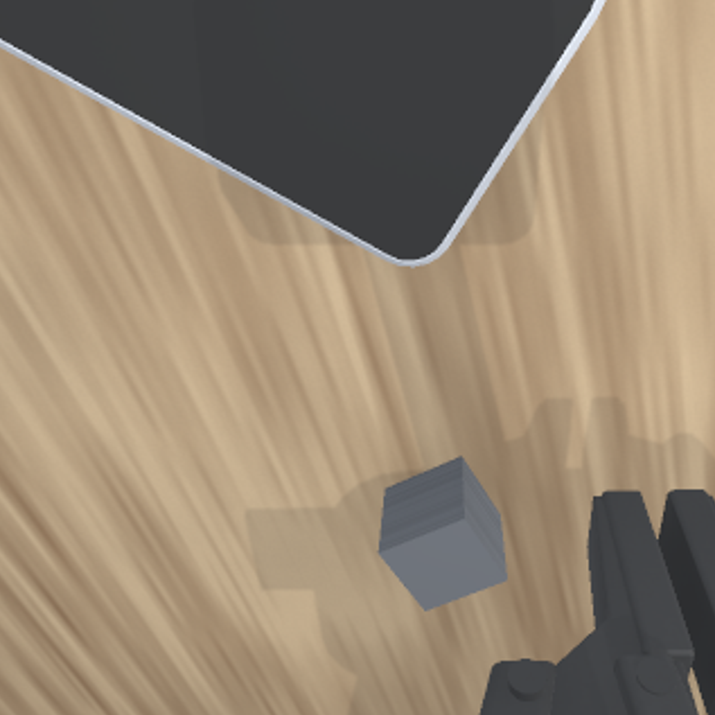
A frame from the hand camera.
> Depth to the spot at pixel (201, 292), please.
15.8cm
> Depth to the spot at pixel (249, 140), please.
13.1cm
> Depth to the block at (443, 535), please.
15.7cm
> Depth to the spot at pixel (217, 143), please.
13.2cm
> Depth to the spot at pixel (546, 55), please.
11.7cm
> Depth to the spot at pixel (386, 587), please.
20.0cm
